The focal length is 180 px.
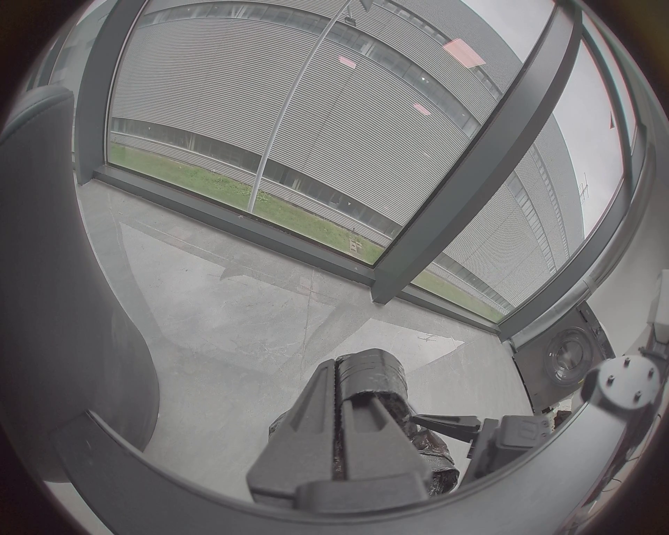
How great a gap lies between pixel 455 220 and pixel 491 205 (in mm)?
346

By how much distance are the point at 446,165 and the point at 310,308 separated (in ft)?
2.21

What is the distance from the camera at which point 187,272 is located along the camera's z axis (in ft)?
1.38

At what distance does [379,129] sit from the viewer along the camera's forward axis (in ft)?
1.50

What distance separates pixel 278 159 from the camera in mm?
515

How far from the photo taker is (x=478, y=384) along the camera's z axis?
0.66m

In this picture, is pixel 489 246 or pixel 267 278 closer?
pixel 267 278

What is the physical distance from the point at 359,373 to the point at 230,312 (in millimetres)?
457

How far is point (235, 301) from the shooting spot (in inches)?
17.59

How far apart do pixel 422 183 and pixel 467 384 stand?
886 mm

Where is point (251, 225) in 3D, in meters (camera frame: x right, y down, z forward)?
(-0.305, -0.158, 0.613)

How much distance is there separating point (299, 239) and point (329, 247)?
13.0cm

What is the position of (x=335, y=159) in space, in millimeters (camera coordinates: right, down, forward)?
(1, -348, 523)

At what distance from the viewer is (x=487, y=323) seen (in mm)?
1114

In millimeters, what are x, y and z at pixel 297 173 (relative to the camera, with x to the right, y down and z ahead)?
(-125, -314, 550)

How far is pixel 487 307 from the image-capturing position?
1048 millimetres

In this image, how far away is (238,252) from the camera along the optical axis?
22.17 inches

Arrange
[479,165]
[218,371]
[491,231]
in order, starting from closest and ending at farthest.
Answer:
[218,371]
[479,165]
[491,231]

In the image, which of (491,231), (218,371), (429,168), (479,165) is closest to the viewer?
(218,371)

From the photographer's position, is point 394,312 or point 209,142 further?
point 394,312

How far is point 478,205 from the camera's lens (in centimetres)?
44.1

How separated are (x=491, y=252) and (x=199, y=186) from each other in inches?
52.54

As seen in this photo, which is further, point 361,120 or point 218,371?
point 361,120
